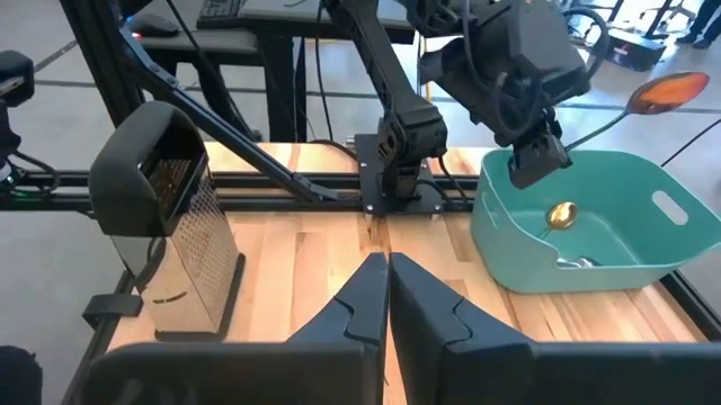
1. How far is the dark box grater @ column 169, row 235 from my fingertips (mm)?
251 millimeters
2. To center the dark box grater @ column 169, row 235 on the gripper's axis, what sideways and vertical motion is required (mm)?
165 millimeters to the left, 74 millimeters down
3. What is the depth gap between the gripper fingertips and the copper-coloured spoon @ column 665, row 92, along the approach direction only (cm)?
28.2 centimeters
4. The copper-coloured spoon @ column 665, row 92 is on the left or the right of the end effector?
right
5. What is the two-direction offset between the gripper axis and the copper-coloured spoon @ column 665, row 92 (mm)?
296 millimeters to the right, 33 millimeters up
